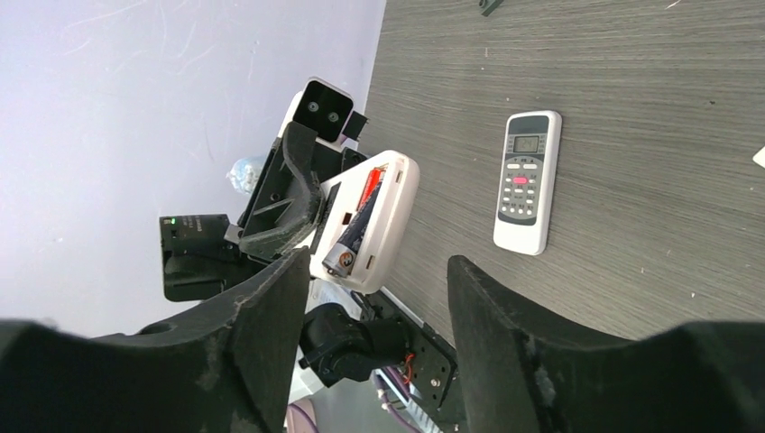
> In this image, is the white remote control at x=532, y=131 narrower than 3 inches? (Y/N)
Y
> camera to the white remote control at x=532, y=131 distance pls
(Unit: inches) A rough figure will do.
14 inches
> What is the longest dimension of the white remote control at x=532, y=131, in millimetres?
132 millimetres
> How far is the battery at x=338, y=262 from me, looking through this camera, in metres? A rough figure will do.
0.14 metres
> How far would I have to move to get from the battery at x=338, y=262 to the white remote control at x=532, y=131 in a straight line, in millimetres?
285 millimetres
